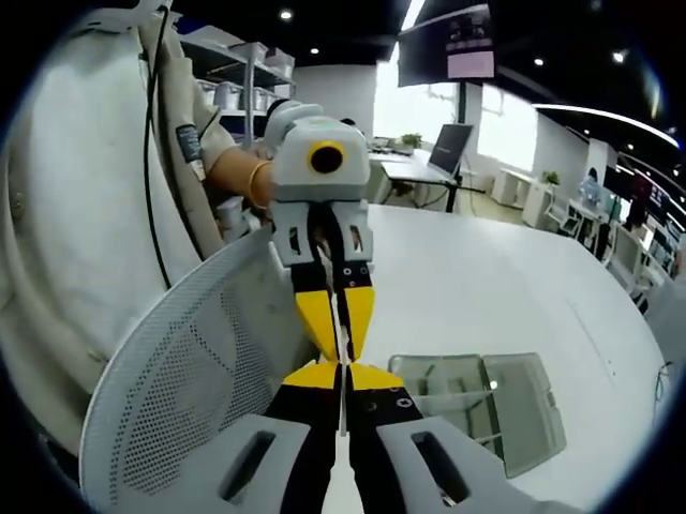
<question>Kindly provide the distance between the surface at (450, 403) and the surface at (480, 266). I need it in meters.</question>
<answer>approximately 0.367 m</answer>
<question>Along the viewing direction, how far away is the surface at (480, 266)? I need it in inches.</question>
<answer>approximately 18.1 in</answer>
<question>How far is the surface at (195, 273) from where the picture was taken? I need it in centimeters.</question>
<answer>approximately 17.5 cm</answer>
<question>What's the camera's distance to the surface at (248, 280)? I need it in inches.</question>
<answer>approximately 9.1 in</answer>
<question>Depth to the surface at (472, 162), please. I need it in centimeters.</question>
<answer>approximately 391.9 cm</answer>
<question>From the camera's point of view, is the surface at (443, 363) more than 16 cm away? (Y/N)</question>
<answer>Y</answer>
